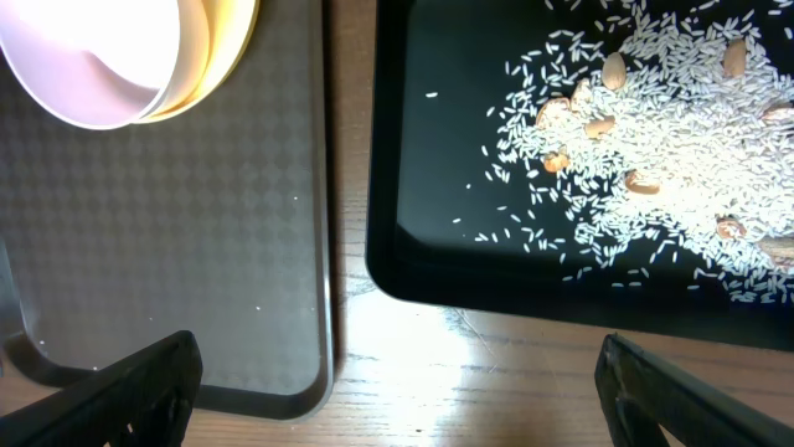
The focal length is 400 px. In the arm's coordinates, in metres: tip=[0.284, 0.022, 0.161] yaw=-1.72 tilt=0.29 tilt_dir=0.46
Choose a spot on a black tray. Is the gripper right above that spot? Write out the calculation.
Black tray: at (448, 39)
Where the gripper would land: (438, 226)
Offset right in the picture ≈ 0.002 m
Offset up in the picture ≈ 0.113 m
Picture right, in the arm's axes = (cos(yaw), sin(yaw)) = (cos(-1.72), sin(-1.72)) = (-0.149, -0.989)
Picture up, in the arm's axes = (-sin(yaw), cos(yaw)) = (0.989, -0.149)
Move = offset right × picture right + offset up × picture up = 0.002 × (-0.149, -0.989) + 0.113 × (0.989, -0.149) = (0.111, -0.019) m
Target = tip + move = (0.284, 0.022) + (0.111, -0.019) = (0.395, 0.003) m
Length of the move = √(0.111² + (-0.019)²) = 0.113 m
Lined up (within 0.02 m)? 0.113 ≥ 0.02, so no
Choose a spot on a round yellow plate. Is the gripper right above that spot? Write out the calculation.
Round yellow plate: at (227, 35)
Where the gripper would land: (438, 226)
Offset right in the picture ≈ -0.125 m
Offset up in the picture ≈ 0.114 m
Picture right, in the arm's axes = (cos(yaw), sin(yaw)) = (cos(-1.72), sin(-1.72)) = (-0.149, -0.989)
Picture up, in the arm's axes = (-sin(yaw), cos(yaw)) = (0.989, -0.149)
Move = offset right × picture right + offset up × picture up = -0.125 × (-0.149, -0.989) + 0.114 × (0.989, -0.149) = (0.131, 0.107) m
Target = tip + move = (0.284, 0.022) + (0.131, 0.107) = (0.415, 0.129) m
Length of the move = √(0.131² + 0.107²) = 0.169 m
Lined up (within 0.02 m)? 0.169 ≥ 0.02, so no
